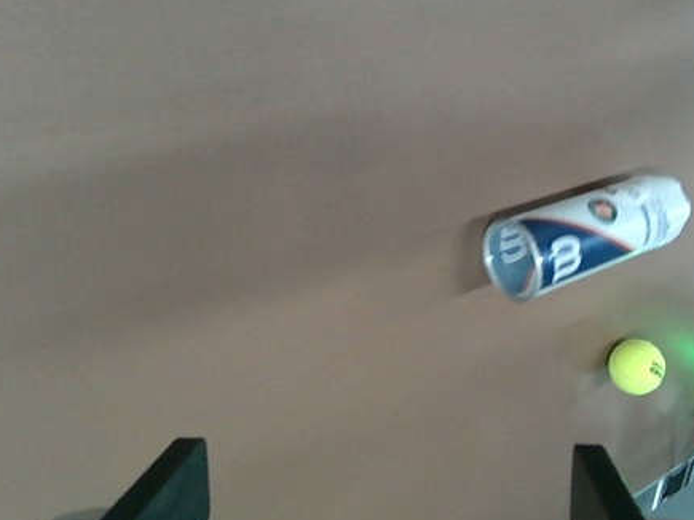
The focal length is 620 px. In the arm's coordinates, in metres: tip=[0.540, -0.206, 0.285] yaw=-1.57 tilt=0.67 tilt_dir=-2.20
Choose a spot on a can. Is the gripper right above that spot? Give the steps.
Can: pixel (584, 240)
Where the gripper would land: (159, 172)
Offset right in the picture ≈ 0.332 m
Offset up in the picture ≈ -0.120 m
Picture right, in the arm's axes = (cos(yaw), sin(yaw)) = (cos(-1.57), sin(-1.57)) = (0.001, -1.000)
Picture up, in the arm's axes = (-sin(yaw), cos(yaw)) = (1.000, 0.001)
Move = offset right · picture right + offset up · picture up = 0.332 · (0.001, -1.000) + (-0.120) · (1.000, 0.001) = (-0.120, -0.332) m
Target = tip + move = (0.540, -0.206) + (-0.120, -0.332) = (0.420, -0.538) m
Distance to move = √((-0.120)² + (-0.332)²) = 0.353 m
Lined up (within 0.02 m)? 0.353 ≥ 0.02, so no
